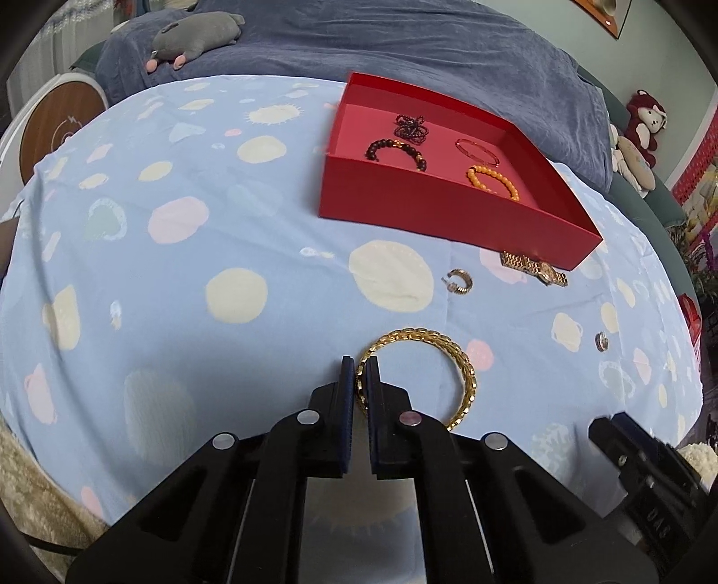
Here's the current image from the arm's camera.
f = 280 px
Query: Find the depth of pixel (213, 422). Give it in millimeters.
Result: 100 mm
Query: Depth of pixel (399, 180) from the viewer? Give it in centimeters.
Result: 15.0 cm
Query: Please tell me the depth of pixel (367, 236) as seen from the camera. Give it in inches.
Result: 6.9 in
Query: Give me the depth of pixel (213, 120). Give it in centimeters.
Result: 23.9 cm
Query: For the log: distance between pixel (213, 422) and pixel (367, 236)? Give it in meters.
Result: 0.139 m
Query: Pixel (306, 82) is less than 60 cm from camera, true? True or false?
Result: true
